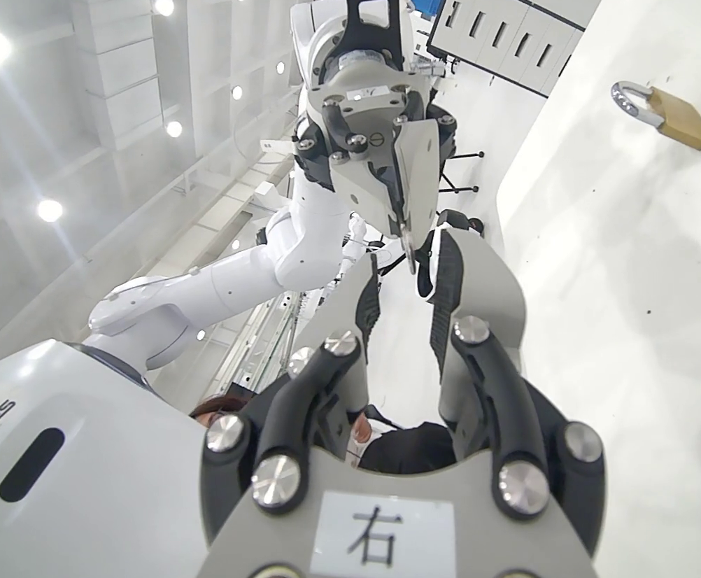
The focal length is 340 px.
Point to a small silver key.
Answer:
(410,251)

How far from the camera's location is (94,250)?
433.4 cm

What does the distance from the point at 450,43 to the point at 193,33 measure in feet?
12.70

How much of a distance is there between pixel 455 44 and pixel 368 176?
86.88 inches

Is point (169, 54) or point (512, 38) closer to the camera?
point (512, 38)

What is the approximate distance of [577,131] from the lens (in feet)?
1.06

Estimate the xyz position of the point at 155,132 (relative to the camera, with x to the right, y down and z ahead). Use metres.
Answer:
(-2.526, -2.030, 4.327)

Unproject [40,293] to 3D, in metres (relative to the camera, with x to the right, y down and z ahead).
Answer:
(-3.512, 0.061, 3.933)

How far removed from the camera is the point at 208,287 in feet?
1.72

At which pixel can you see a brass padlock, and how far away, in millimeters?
[665, 118], 166 millimeters

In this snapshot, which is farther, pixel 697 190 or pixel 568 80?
pixel 568 80

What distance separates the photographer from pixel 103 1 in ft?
9.55

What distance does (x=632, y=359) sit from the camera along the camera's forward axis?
0.20 metres

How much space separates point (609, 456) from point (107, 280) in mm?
5678

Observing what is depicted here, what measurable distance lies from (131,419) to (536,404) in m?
0.46

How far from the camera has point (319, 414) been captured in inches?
3.13

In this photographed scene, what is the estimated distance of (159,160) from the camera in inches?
182.51

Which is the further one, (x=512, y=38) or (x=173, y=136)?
(x=173, y=136)

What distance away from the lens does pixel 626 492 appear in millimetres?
179
